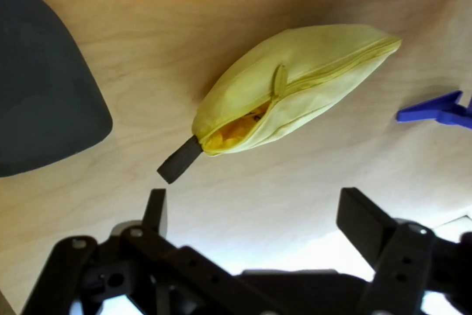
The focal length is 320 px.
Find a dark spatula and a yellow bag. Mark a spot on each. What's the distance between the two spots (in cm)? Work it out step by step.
Dark spatula: pixel (18, 96), depth ≈ 20.4 cm
Yellow bag: pixel (297, 88), depth ≈ 25.7 cm
Difference in the image plane ≈ 19.6 cm
Depth difference = 25.7 - 20.4 = 5.3 cm
Straight-line distance = sqrt(difference in the image plane^2 + depth difference^2) = sqrt(19.6^2 + 5.3^2) = 20.3 cm
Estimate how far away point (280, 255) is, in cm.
46.8
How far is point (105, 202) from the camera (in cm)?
30.9
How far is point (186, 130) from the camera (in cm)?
30.0
